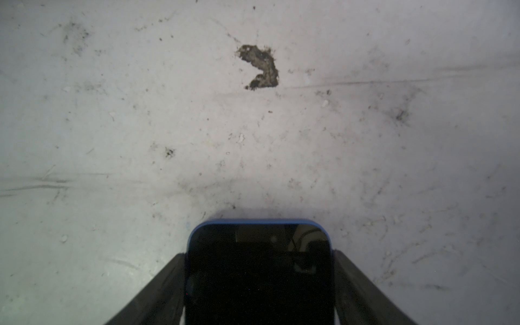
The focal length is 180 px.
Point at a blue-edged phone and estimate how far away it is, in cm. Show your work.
Position in the image: (259, 265)
Edge pixels: (185, 272), (332, 272)
Size in pixels = 332 - 185 = 147 px
Actual size ≈ 7.1 cm
Distance = focal length * actual size / size in pixels = 180 * 7.1 / 147 = 8.7 cm
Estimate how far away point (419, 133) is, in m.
0.106
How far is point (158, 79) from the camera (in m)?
0.113
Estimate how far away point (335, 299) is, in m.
0.087
